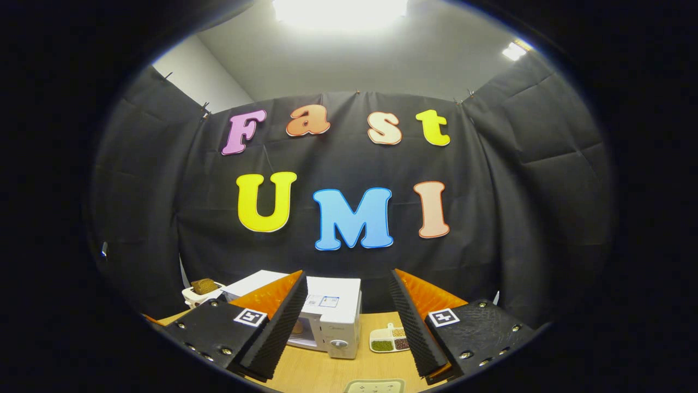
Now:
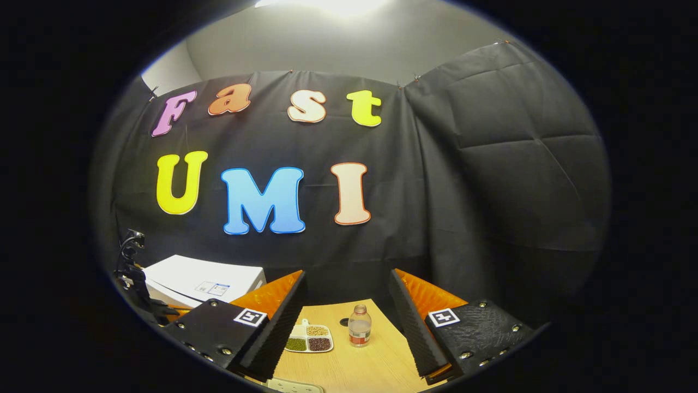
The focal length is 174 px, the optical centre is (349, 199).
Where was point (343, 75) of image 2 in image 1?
[405, 94]
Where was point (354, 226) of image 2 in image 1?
[435, 239]
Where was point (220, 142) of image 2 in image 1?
[306, 164]
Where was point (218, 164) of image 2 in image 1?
[308, 185]
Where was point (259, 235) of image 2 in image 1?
[350, 250]
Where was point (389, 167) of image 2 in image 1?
[463, 183]
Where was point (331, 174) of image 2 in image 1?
[414, 192]
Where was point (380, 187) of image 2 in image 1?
[457, 202]
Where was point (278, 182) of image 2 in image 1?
[369, 202]
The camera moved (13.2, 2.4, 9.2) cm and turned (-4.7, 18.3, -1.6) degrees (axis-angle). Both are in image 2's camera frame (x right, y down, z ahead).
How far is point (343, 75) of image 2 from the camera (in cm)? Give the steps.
Same point in image 1: (405, 94)
Lens distortion: too large to triangulate
Depth: about 78.1 cm
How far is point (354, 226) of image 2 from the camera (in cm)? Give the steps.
Same point in image 1: (435, 239)
Lens distortion: too large to triangulate
Depth: about 75.7 cm
